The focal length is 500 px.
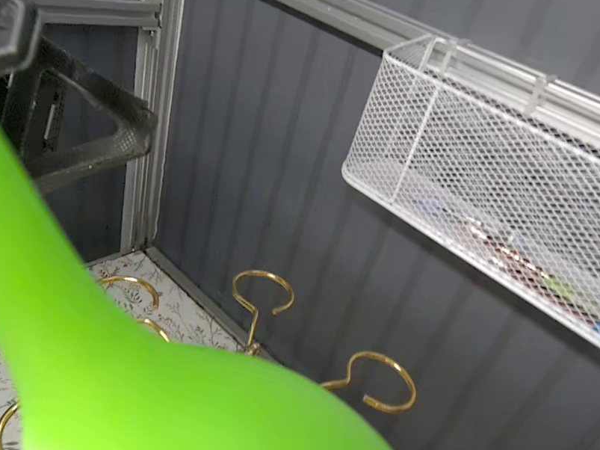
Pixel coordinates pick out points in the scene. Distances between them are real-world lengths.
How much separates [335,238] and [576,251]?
31.0 centimetres

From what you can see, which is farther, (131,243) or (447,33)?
(131,243)

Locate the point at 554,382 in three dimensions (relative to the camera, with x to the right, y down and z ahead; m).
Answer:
(0.255, 0.153, 0.526)

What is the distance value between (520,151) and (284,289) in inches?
16.95

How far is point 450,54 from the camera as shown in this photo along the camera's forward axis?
49.5 cm

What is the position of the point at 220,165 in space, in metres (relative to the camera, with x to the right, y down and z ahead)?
(-0.127, -0.082, 0.780)

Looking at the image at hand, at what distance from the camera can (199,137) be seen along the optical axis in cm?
79.9

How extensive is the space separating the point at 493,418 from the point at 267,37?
51.3 centimetres

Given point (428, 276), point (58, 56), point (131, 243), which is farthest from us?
point (131, 243)

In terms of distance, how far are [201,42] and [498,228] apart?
1.702 feet

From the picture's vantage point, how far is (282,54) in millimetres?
662

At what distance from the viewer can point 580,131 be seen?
446mm

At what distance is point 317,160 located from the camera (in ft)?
2.171

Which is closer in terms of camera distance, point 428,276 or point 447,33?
point 447,33

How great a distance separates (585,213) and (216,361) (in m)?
0.385

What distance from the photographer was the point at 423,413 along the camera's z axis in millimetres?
634

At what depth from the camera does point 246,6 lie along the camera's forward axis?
68.4 centimetres

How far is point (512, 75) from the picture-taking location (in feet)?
1.546

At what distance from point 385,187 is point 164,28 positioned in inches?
18.94

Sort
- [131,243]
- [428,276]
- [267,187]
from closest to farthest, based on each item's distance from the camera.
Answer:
1. [428,276]
2. [267,187]
3. [131,243]

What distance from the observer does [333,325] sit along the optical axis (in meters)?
0.700

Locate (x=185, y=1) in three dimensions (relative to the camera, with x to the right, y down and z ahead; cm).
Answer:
(-17.1, -30.1, 75.4)

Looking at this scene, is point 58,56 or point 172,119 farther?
point 172,119
